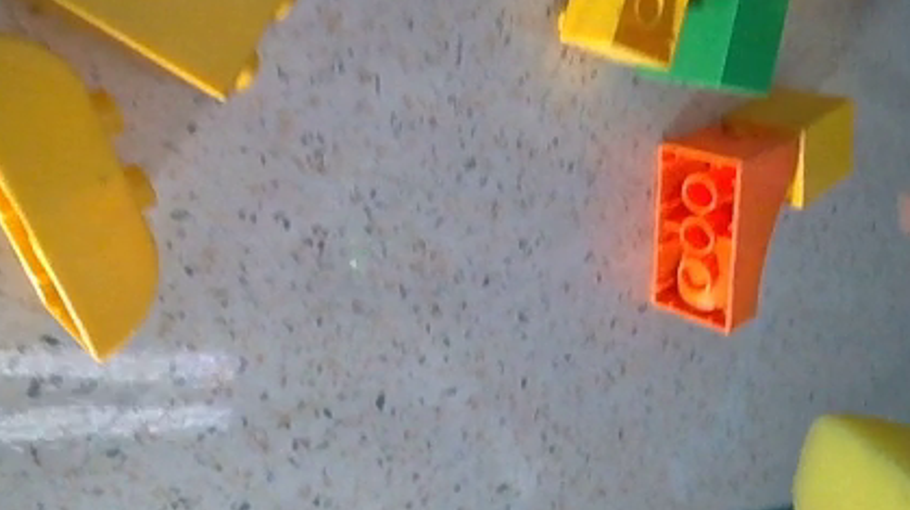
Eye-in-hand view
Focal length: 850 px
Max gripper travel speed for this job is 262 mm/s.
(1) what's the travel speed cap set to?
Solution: 262 mm/s
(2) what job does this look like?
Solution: It looks like picking up or sorting toy building bricks scattered on a speckled surface.
(3) How far should I advance the hand so its fingertips are level with the yellow slope brick near column 42, row 189? Give it in inches. No need to be exact. Use a full sentence.
Solution: Projected onto the approach axis, the distance from the fingertips to the yellow slope brick near column 42, row 189 comes to 2in.
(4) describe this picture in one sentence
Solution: Yellow, green and orange toy building bricks lie scattered on a grey speckled surface, with a soft-looking yellow object in the bottom right corner.
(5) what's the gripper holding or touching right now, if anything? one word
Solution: nothing
